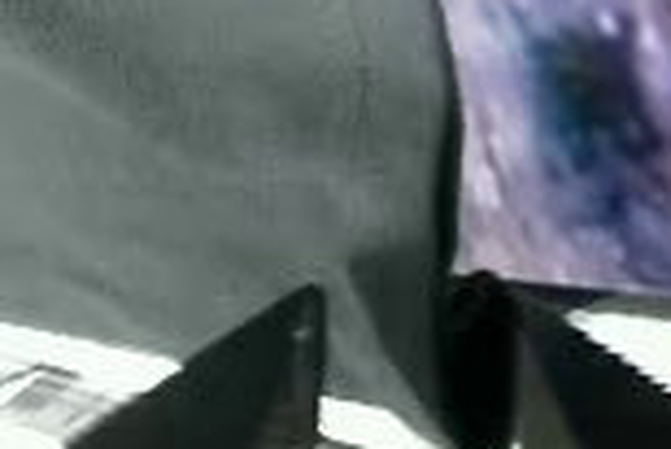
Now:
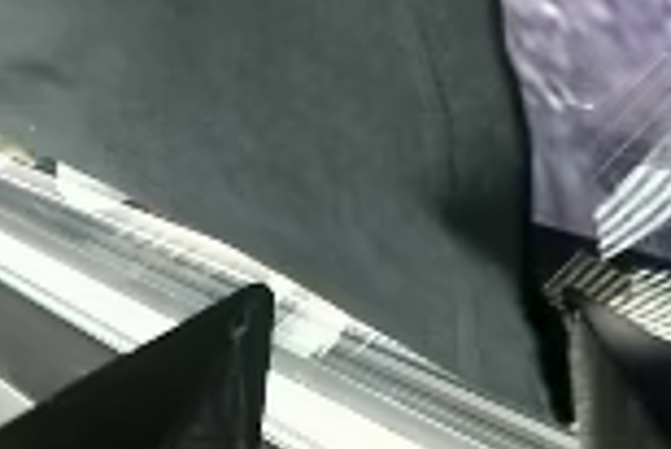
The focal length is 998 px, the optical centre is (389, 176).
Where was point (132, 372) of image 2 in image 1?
on the gripper
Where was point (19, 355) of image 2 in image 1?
out of view
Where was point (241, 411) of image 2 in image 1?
on the gripper
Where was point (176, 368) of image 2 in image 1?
on the gripper
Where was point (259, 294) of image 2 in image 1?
on the gripper
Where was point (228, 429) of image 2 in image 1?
on the gripper
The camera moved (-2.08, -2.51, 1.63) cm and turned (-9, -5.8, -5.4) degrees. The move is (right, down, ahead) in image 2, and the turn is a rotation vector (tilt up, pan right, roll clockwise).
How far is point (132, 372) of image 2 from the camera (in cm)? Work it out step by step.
Match in image 1: it moves with the camera, so can't triangulate
Estimated depth ≈ 12.6 cm
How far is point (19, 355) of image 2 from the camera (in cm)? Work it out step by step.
Match in image 1: out of view, so can't triangulate
Estimated depth ≈ 42.3 cm
